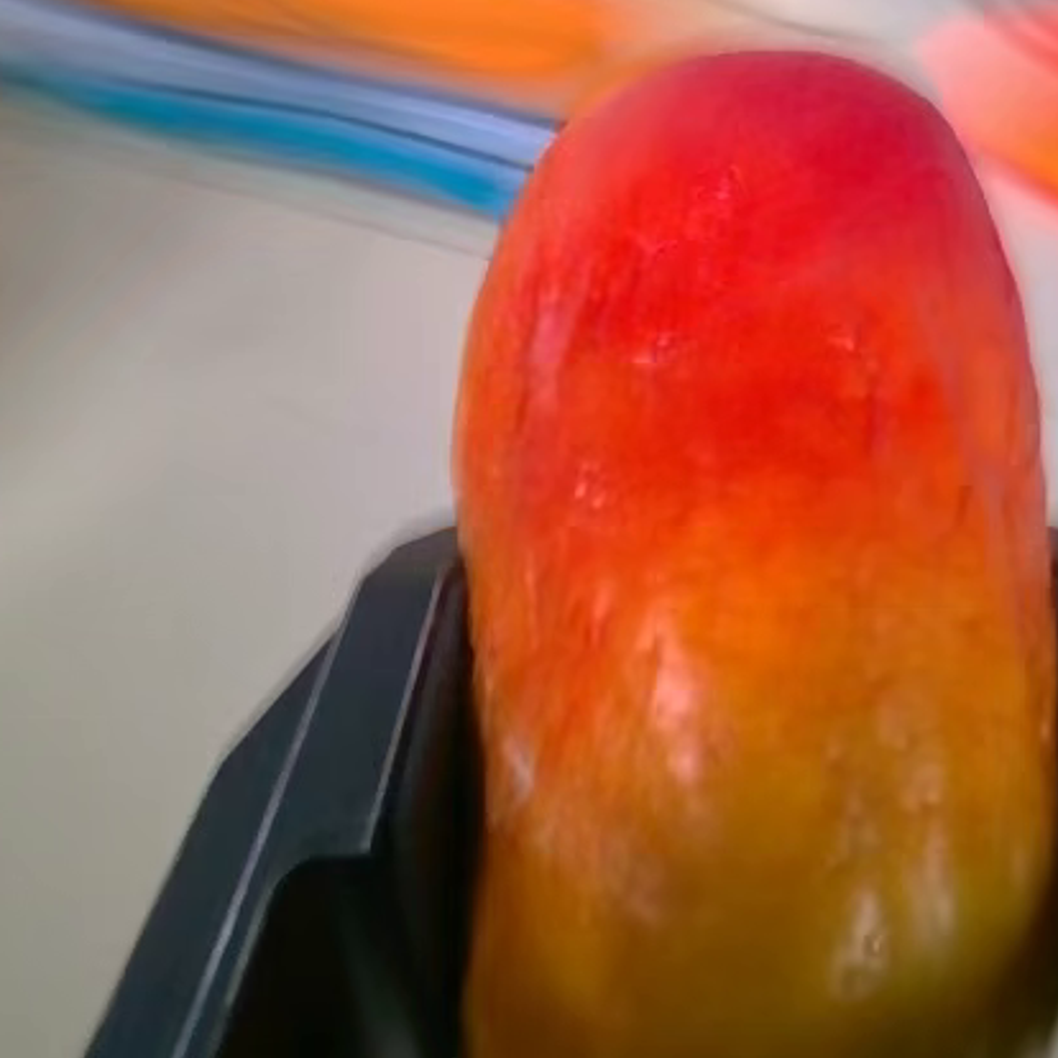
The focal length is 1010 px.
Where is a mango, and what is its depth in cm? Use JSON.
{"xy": [750, 466], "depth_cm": 6.0}
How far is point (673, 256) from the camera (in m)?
0.066
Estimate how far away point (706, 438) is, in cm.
6.1
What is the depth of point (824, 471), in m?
0.060
